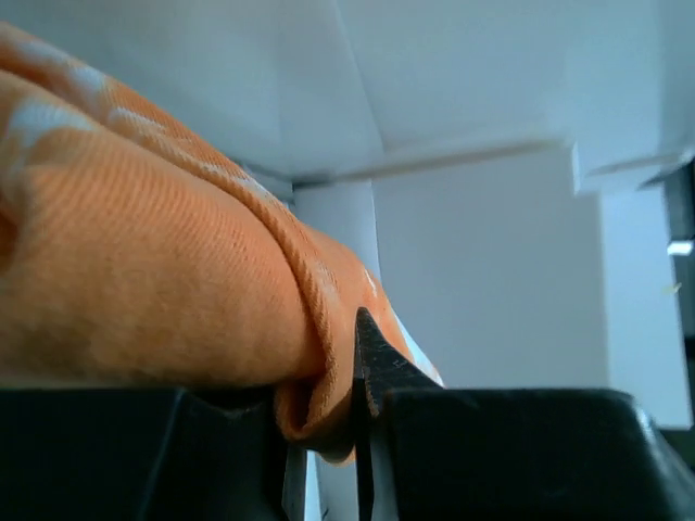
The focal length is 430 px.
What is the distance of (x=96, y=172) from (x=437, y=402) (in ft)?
0.209

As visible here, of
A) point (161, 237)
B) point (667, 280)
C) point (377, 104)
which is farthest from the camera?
point (667, 280)

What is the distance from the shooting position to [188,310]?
6.9 centimetres

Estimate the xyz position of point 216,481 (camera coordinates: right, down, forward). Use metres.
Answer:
(-0.016, 0.025, 0.050)

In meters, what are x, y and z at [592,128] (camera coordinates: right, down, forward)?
(0.446, -0.254, 0.776)

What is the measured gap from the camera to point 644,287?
69.14 inches

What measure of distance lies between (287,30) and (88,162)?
333 mm

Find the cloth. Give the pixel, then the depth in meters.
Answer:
(141, 271), 0.066 meters

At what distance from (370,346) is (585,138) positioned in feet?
2.996

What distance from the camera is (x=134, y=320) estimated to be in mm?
65

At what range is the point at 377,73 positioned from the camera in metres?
0.456

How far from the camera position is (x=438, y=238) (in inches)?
32.65

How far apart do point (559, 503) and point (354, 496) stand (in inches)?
39.87

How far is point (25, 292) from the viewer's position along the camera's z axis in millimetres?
60

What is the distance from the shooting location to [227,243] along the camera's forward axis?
0.247 feet

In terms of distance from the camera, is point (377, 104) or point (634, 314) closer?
point (377, 104)

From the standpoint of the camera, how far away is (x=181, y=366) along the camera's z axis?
0.071 metres

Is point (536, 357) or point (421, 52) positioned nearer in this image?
point (421, 52)
